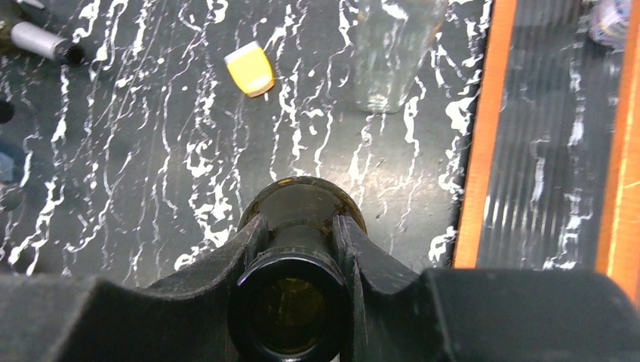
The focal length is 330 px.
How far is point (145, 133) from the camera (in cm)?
39.6
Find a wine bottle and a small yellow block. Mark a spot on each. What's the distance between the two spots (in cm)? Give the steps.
Wine bottle: pixel (23, 35), depth ≈ 35.7 cm
Small yellow block: pixel (247, 62), depth ≈ 36.9 cm
Offset in the image plane ≈ 24.6 cm
Depth offset = 36.9 - 35.7 = 1.2 cm
Distance = sqrt(offset in the image plane^2 + depth offset^2) = sqrt(24.6^2 + 1.2^2) = 24.6 cm
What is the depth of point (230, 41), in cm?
39.6
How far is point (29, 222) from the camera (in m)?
0.401
